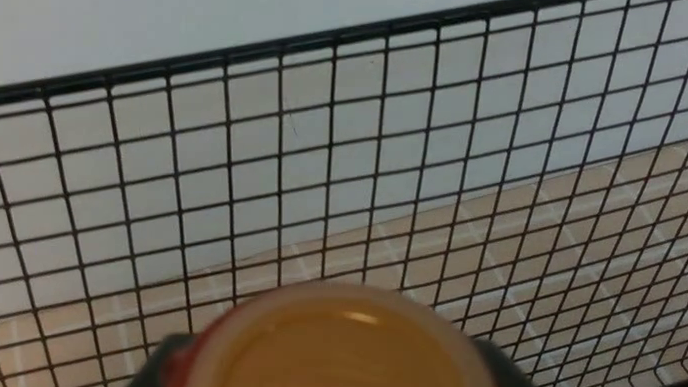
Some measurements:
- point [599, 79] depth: 48.8 cm
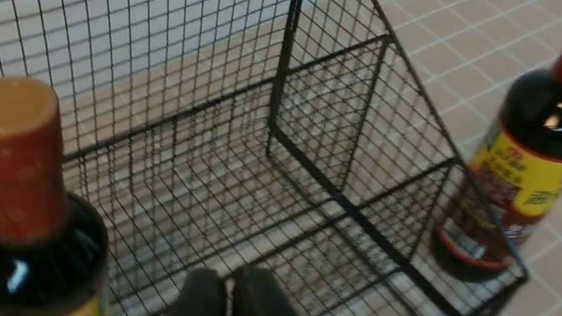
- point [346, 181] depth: 61.7 cm
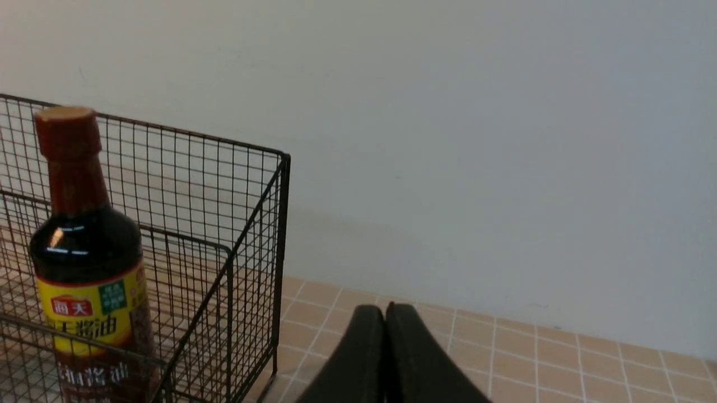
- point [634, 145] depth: 51.9 cm
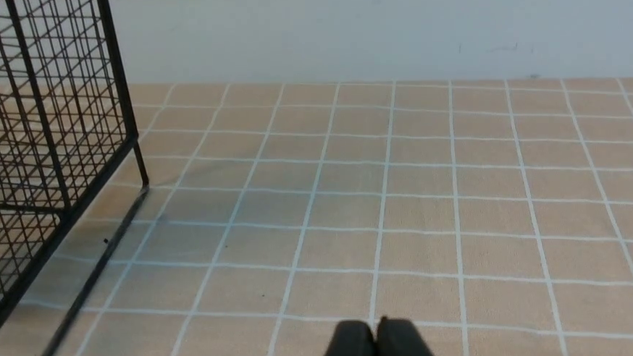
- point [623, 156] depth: 47.4 cm
